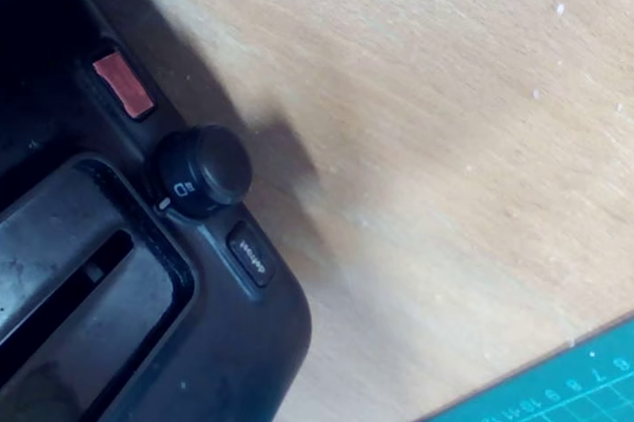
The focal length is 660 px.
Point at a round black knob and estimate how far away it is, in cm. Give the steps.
Location: (203, 157)
Opposite edges: (164, 185), (247, 154)
Apparent span = √((247 − 164)² + (185 − 154)²) = 89 px
True span ≈ 3.8 cm
Depth = focal length × true span ÷ apparent span = 660 × 3.8 ÷ 89 = 28.2 cm
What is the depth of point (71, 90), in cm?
25.0
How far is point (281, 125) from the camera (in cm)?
32.5
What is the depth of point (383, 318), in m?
0.374
